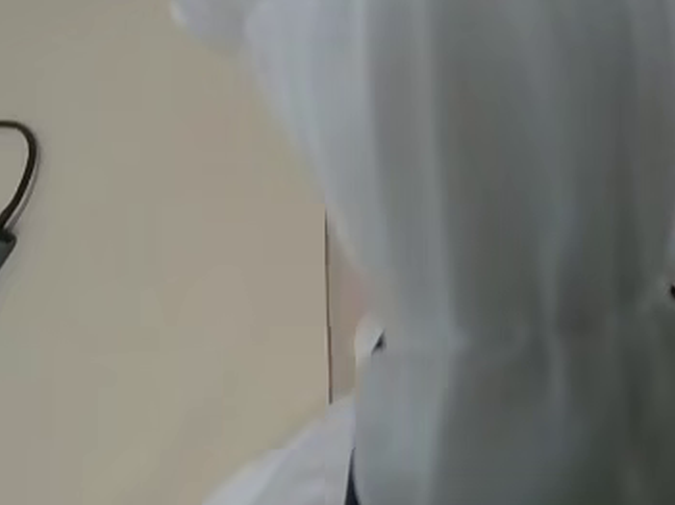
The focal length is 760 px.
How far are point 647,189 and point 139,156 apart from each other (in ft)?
1.208

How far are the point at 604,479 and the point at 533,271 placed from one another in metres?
0.020

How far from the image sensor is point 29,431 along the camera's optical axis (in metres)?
0.382

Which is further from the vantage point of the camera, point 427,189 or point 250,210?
point 250,210

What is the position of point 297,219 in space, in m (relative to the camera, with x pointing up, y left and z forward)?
(0.015, 0.017, 0.332)

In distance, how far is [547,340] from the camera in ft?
0.232

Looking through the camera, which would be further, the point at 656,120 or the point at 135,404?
the point at 135,404

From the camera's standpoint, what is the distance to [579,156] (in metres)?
0.070

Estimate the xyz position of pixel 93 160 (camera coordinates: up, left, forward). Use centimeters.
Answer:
(5.2, 13.3, 43.6)

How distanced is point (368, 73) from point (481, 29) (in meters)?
0.011

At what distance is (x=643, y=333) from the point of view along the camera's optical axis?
72 millimetres

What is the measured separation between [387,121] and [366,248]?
13mm

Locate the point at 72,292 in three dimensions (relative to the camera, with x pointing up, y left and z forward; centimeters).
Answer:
(-1.9, 13.1, 40.3)

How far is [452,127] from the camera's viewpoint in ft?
0.224

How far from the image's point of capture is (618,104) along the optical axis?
0.071m

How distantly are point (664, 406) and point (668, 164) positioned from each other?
0.025 m

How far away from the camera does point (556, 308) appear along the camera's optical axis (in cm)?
7.1

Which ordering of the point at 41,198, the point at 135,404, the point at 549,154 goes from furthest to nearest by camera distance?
the point at 41,198 > the point at 135,404 > the point at 549,154

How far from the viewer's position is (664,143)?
0.075 metres

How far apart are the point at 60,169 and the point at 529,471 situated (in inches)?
16.68

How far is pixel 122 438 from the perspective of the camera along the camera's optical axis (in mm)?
344

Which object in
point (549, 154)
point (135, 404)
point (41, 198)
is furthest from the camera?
point (41, 198)
